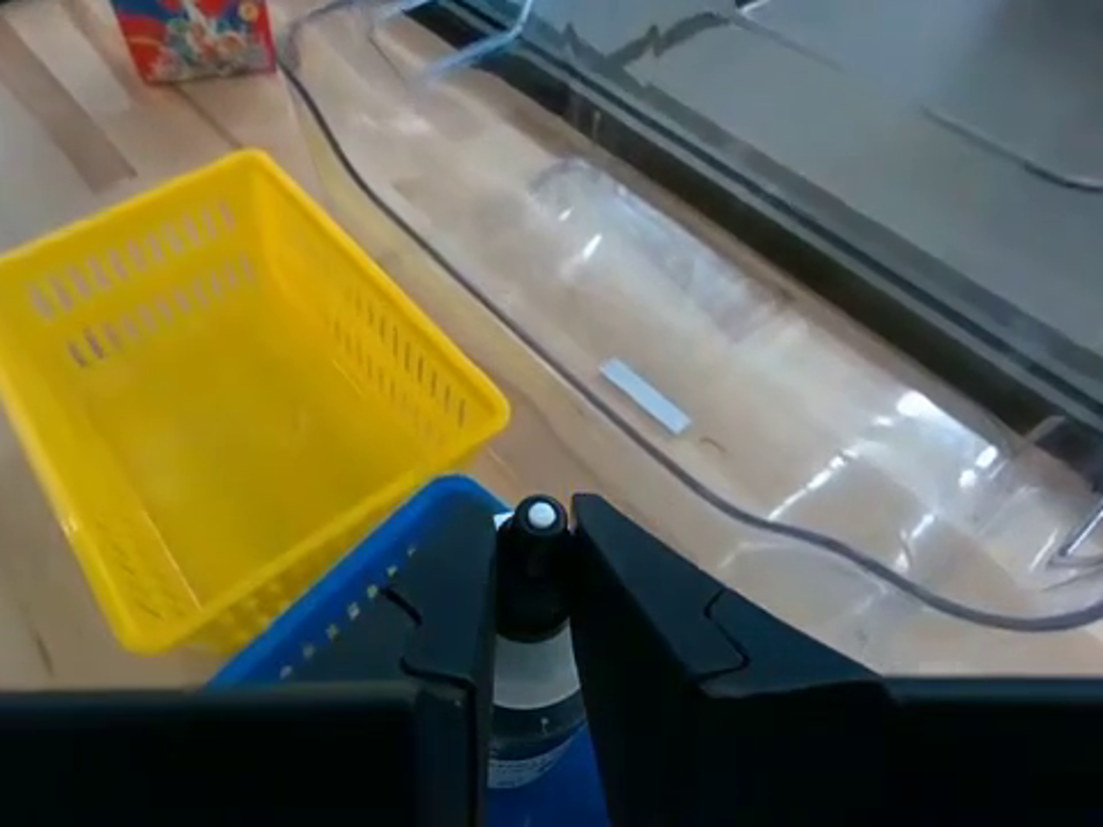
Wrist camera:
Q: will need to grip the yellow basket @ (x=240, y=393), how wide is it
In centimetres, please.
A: 11.0 cm
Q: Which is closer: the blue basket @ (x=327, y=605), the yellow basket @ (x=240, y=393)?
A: the blue basket
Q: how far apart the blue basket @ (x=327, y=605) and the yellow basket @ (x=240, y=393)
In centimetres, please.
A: 12.5 cm
